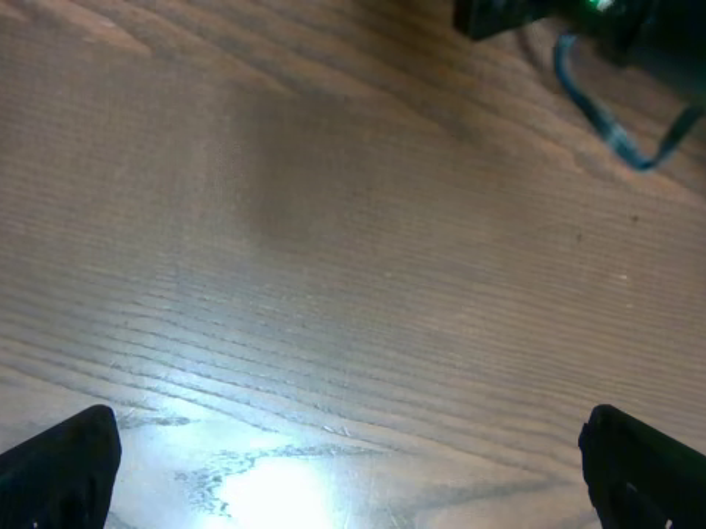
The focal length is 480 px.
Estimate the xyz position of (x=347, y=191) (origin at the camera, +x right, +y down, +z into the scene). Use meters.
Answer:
(-0.003, -0.040, 0.264)

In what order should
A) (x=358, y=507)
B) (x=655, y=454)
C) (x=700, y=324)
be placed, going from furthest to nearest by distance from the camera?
(x=700, y=324) → (x=358, y=507) → (x=655, y=454)

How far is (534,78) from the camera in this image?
277mm

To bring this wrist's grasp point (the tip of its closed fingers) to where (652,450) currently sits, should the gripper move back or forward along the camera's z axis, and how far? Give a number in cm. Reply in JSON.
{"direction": "back", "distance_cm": 2.0}

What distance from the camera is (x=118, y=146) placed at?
0.245 m

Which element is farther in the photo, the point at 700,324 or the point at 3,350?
the point at 700,324

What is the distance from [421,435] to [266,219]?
15.1 centimetres

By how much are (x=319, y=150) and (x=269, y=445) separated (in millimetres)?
165

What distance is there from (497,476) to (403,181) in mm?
183

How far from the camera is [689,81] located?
15.8 centimetres

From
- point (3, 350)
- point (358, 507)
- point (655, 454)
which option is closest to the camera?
point (655, 454)

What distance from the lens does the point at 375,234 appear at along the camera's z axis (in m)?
0.267

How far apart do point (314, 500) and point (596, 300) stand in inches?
7.99

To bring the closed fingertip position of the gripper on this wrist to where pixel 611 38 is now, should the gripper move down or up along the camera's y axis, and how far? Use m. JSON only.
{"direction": "up", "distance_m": 0.119}

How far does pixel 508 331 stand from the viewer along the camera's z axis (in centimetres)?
28.0

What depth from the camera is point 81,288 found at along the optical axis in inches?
9.65

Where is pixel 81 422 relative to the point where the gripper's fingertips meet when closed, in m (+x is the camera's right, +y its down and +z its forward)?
(-0.047, -0.006, -0.011)

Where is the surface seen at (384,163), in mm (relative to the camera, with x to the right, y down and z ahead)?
(17, -56, 266)

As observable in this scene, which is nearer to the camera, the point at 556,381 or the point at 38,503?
the point at 38,503

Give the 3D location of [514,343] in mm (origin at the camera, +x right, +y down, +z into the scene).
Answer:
(94, 46, 281)

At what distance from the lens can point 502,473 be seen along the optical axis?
28.3cm

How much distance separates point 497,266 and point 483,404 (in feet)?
0.267

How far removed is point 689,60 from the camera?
0.154 m

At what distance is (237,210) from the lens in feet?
0.837

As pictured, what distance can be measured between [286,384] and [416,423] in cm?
7.9

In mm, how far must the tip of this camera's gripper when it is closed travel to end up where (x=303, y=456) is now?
187

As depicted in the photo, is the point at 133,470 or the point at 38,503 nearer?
the point at 38,503
